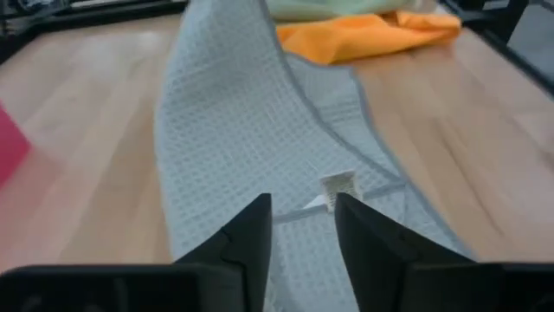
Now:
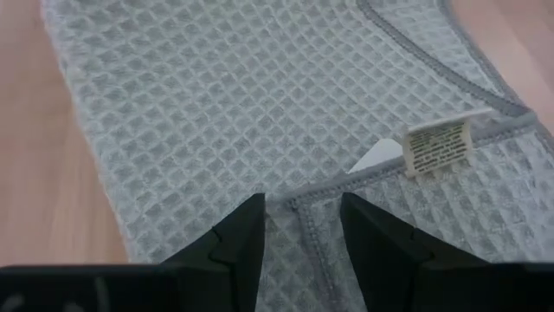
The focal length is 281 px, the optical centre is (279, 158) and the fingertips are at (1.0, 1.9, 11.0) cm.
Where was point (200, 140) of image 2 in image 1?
[217, 189]
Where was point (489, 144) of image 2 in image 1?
[378, 197]
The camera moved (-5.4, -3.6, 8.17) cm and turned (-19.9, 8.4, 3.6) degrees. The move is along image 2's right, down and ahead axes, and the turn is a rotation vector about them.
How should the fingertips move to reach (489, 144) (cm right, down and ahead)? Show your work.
In image 1: (378, 197)
Lens distortion: small
Corrected for the turn = (378, 197) rotated by (19.9, -8.4, -3.6) degrees = (334, 94)
Parallax in x = 334 - 489 = -155 px
Pixels from centre = 334 - 279 = 55 px
Depth = (focal length × move right - pixels from centre × move ahead) / parallax = (281 × (-5.4) - 55 × 8.17) / (-155) = (-1517.4 - 449.35) / (-155) = -1966.75 / (-155) = 12.7 cm
Right of the camera = (x - centre x) × depth / focal length = (489 - 279) × 12.7 / 281 = 9.5 cm
Down from the camera = (y - centre y) × depth / focal length = (144 - 158) × 12.7 / 281 = -0.6 cm
From the fingertips = (right, down, depth) - fingertips = (9.5, -0.6, 12.7) - (1.0, 1.9, 11.0) = (8.5, -2.5, 1.7) cm
Between the fingers? no
